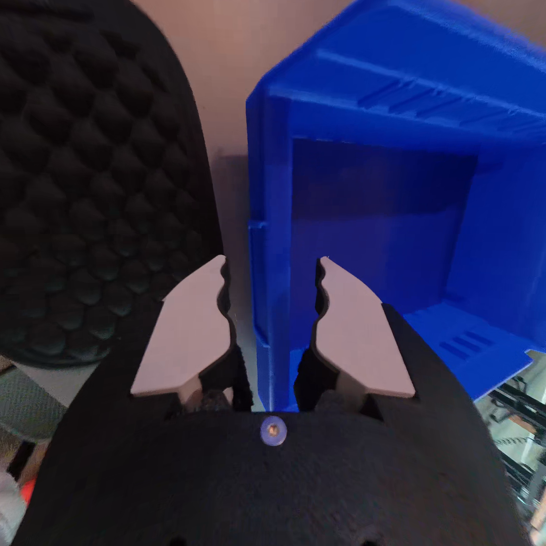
Depth comparison between the spot at 331,224 and the spot at 520,483: which is farther? Use a full sentence.
Of the spot at 331,224 and the spot at 520,483, the more distant from the viewpoint is the spot at 520,483.

If you measured from the camera, would the spot at 536,521 or the spot at 293,230 be closer? Use a full sentence.
Between the spot at 536,521 and the spot at 293,230, the one more in the foreground is the spot at 293,230.

Can you tell how far the spot at 128,188 is from the camera? Use a full sentence.
The picture puts the spot at 128,188 at a depth of 116 millimetres.

